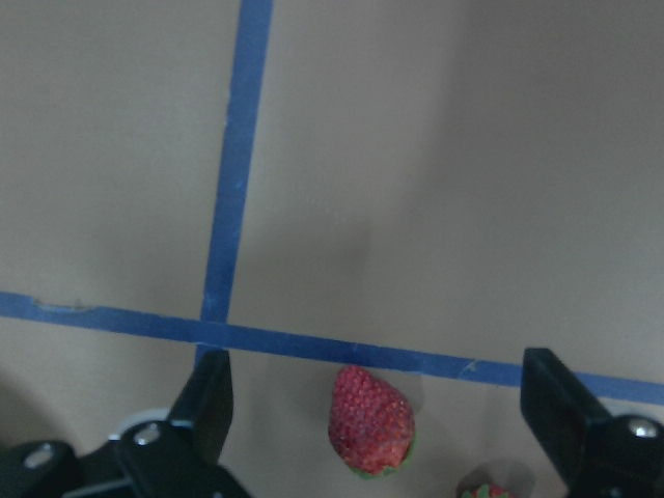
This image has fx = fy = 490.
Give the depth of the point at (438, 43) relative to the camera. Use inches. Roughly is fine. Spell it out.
Six inches

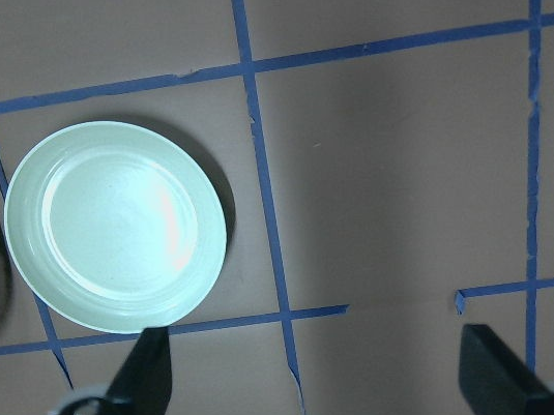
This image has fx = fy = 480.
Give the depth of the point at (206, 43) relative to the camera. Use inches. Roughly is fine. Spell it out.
Sixteen inches

